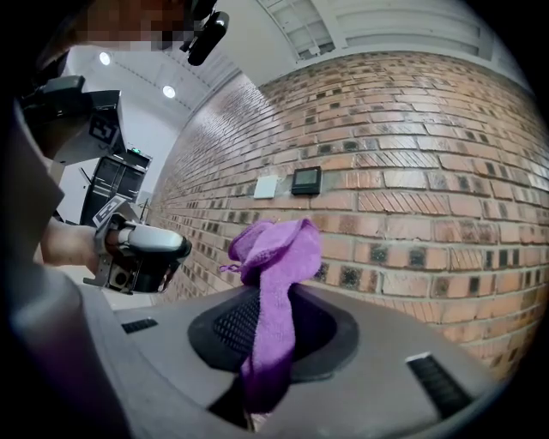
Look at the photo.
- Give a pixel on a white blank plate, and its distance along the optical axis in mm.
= (x=266, y=187), 468 millimetres
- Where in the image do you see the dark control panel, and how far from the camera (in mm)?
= (x=306, y=179), 375 millimetres
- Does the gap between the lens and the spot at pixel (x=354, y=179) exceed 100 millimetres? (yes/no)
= yes
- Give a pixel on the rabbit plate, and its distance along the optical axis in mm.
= no rabbit plate visible
